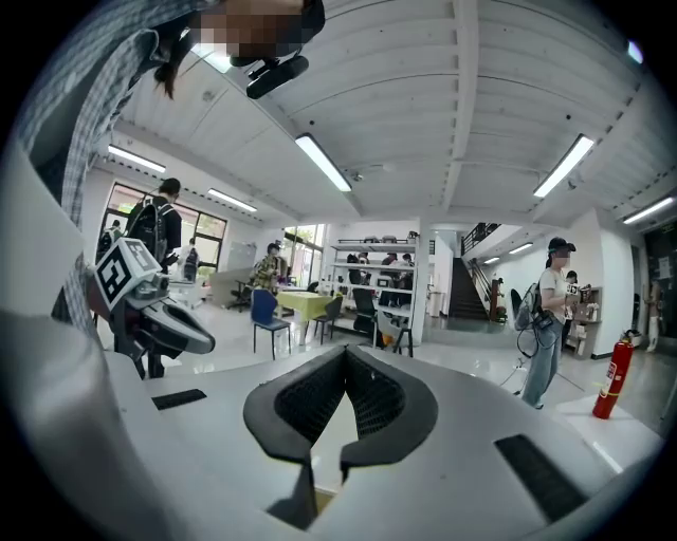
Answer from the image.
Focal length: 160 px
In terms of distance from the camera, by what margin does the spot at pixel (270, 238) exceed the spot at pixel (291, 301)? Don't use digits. three hundred twenty-two centimetres
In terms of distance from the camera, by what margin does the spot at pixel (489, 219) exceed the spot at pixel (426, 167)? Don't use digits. fifty-eight centimetres
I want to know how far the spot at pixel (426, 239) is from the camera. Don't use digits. three hundred four centimetres
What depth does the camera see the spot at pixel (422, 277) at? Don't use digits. two hundred ninety-one centimetres
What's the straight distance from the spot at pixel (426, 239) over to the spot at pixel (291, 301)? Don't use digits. two hundred eighty-three centimetres
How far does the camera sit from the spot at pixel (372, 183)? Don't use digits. two hundred seventy-two centimetres
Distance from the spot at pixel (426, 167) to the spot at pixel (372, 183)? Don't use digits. one hundred centimetres
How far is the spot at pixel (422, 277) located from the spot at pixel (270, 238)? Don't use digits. five hundred twenty-nine centimetres
